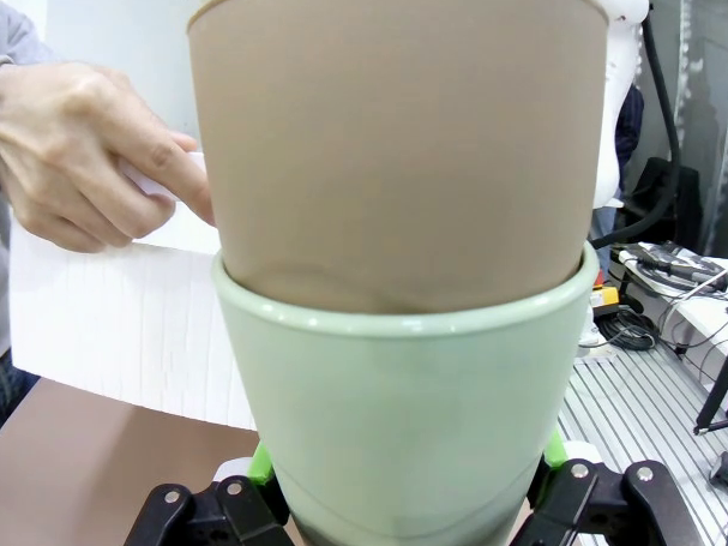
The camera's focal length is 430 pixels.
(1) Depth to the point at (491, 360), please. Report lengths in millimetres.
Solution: 68 mm
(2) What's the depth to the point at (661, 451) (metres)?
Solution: 0.524 m
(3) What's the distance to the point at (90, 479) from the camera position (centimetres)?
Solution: 32.2 cm
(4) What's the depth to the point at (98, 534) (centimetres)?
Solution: 26.9 cm
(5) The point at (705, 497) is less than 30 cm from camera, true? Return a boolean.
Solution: False
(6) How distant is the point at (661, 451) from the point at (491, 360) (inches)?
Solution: 27.1 in
